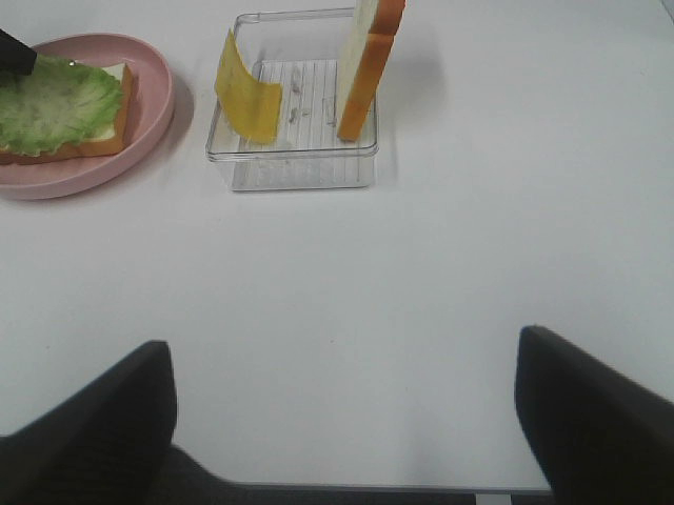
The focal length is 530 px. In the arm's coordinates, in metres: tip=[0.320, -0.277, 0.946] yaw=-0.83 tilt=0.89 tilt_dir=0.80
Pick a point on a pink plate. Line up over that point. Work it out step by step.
Pink plate: at (64, 178)
Going straight down, the gripper lands at: (357, 474)
Error right in the picture: about -0.232 m
Error up in the picture: about 0.224 m
Picture right, in the arm's axes = (cos(yaw), sin(yaw)) = (cos(-0.83), sin(-0.83)) = (0.675, -0.738)
Picture up, in the arm's axes = (-sin(yaw), cos(yaw)) = (0.738, 0.675)
Move = error right * picture right + error up * picture up = -0.232 * (0.675, -0.738) + 0.224 * (0.738, 0.675) = (0.009, 0.322) m
Goal = tip + move = (0.320, -0.277) + (0.009, 0.322) = (0.329, 0.045) m
Distance to move = sqrt(0.009^2 + 0.322^2) = 0.322 m
Lined up to begin with (within 0.02 m)? 0.322 >= 0.02, so no
